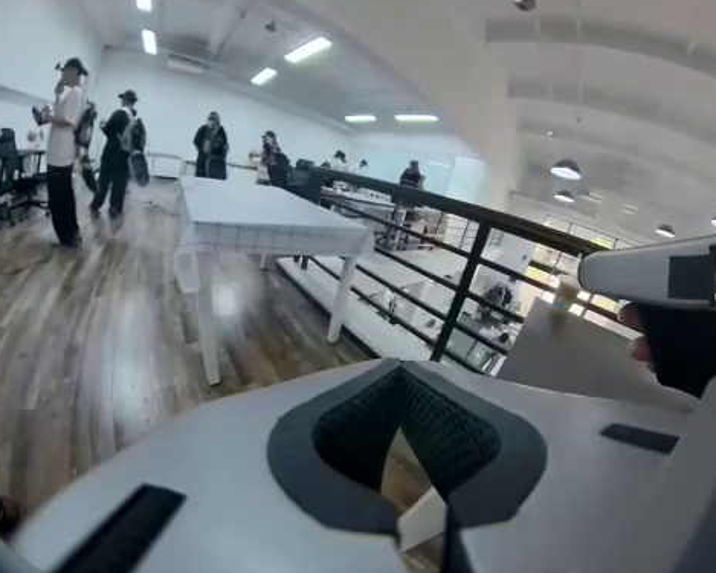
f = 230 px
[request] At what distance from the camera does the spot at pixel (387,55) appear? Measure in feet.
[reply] 4.9 ft
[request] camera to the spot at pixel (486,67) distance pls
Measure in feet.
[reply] 7.5 ft
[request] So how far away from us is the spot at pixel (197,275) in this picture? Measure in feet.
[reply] 2.4 ft
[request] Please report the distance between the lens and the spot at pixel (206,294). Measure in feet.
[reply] 2.6 ft
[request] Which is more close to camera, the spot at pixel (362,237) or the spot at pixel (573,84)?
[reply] the spot at pixel (362,237)
